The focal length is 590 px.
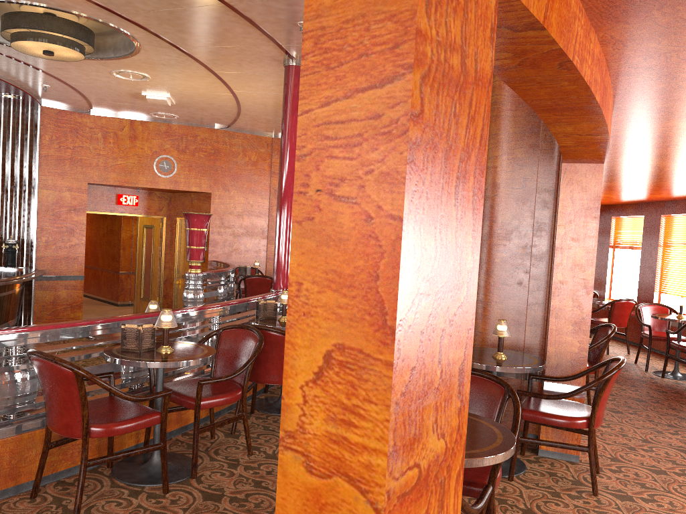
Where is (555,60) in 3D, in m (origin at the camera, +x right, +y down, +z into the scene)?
(0.66, -0.64, 1.84)

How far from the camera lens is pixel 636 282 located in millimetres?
9563

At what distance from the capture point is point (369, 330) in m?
1.10

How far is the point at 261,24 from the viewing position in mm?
5041

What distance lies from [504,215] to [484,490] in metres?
2.76

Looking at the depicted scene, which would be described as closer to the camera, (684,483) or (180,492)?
(180,492)

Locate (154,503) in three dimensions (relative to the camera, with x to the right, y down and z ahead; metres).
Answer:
(-0.99, 1.25, 3.12)

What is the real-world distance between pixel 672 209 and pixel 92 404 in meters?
8.34

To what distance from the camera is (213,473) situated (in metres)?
3.55

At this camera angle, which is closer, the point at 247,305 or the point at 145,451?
the point at 145,451

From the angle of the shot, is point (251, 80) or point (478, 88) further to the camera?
point (251, 80)

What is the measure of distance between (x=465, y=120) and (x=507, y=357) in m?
3.00

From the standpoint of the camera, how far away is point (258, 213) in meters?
10.8

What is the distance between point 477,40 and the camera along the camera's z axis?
48.3 inches

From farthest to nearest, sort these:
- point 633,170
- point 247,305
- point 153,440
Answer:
point 633,170
point 247,305
point 153,440

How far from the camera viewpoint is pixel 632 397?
601 centimetres

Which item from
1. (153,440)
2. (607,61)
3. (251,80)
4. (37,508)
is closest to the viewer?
(607,61)

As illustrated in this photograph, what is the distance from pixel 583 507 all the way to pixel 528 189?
2.24 meters

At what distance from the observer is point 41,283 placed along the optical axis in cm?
934

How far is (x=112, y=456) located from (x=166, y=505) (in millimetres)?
388

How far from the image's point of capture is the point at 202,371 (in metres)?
4.46

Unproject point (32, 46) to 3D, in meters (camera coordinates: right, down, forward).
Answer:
(-2.89, -2.04, 5.53)

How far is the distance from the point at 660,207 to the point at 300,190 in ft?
30.1
